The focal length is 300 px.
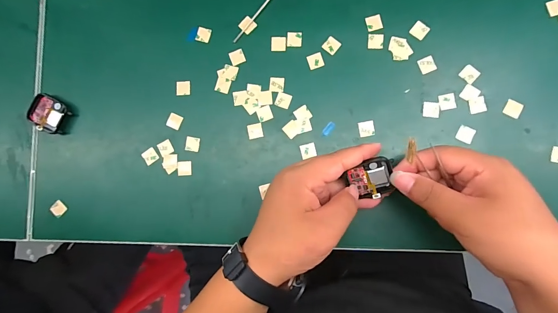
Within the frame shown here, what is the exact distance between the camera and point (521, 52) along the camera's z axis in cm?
30.3

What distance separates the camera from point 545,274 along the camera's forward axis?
0.204 m

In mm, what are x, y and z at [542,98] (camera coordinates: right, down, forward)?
(261, -58, 299)

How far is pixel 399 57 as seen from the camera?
1.033ft

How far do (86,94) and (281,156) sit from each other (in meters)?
0.244

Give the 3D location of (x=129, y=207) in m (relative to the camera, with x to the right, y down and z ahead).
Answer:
(-0.163, 0.056, 0.335)

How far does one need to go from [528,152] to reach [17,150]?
550mm

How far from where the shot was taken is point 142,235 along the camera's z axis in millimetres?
335

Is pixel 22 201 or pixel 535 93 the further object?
pixel 22 201

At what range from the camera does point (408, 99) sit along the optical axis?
312 mm

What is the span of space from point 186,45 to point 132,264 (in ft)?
1.612

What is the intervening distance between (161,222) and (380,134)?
0.252m

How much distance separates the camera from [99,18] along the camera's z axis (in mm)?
362

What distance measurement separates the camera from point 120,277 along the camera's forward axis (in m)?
0.610

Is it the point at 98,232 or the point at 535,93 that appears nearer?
the point at 535,93

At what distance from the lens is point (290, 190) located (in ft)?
0.815

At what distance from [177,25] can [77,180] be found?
206mm

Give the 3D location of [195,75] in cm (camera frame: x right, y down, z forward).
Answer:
(-9.2, -8.9, 33.8)

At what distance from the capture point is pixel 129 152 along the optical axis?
0.339m

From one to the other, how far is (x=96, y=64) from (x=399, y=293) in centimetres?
42.6
